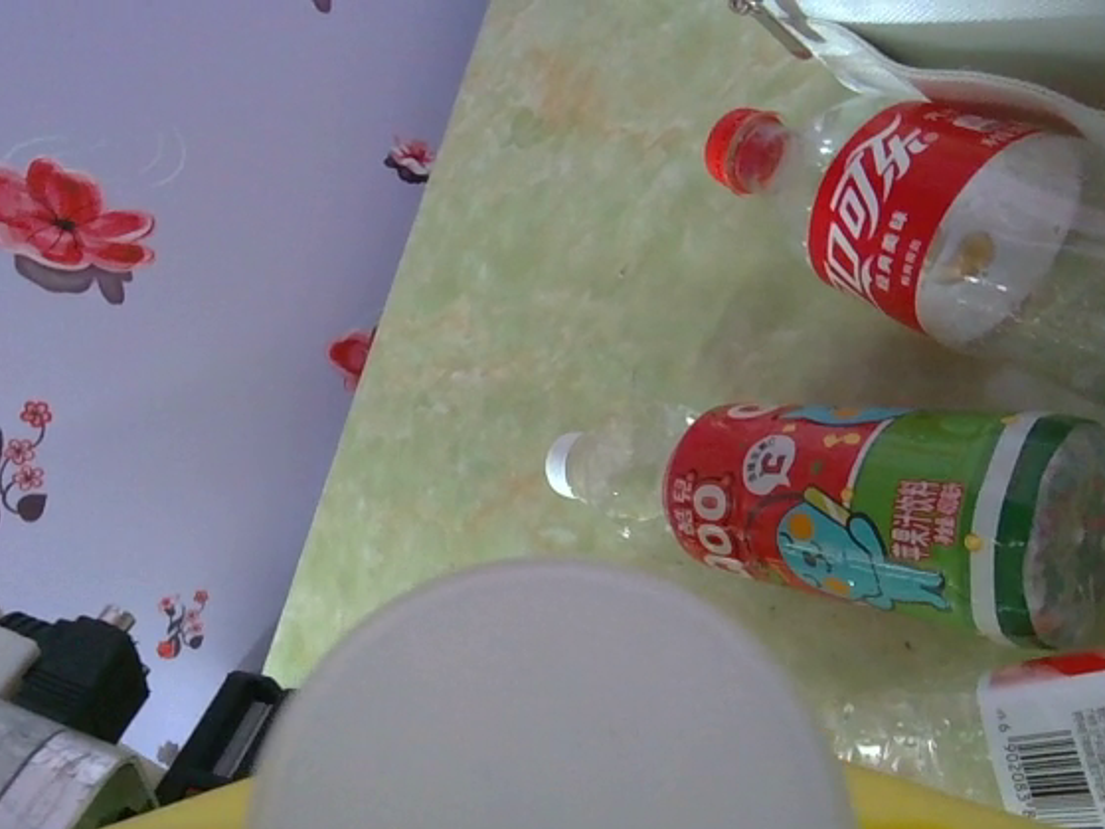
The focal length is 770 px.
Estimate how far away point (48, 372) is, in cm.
56.8
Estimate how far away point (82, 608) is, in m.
0.633
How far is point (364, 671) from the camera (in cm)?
5.5
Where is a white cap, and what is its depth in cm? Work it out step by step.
Position in the image: (548, 752)
Opposite edges: (265, 755), (831, 755)
Apparent size = 831 - 265 = 566 px
Real size ≈ 3.9 cm
Distance = focal length × real size / apparent size = 770 × 3.9 / 566 = 5.3 cm
